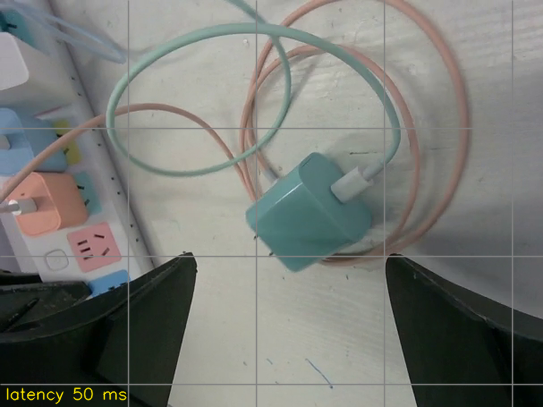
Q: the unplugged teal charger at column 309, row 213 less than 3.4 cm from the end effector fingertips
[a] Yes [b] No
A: [a] Yes
